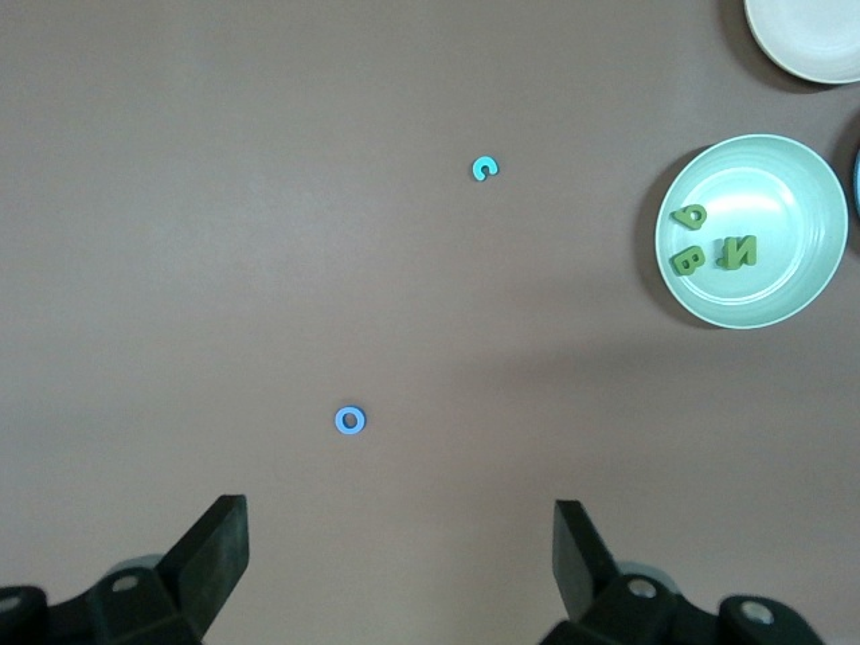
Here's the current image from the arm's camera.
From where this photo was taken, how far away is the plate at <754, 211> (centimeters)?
55.2cm.

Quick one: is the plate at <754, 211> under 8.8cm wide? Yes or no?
No.

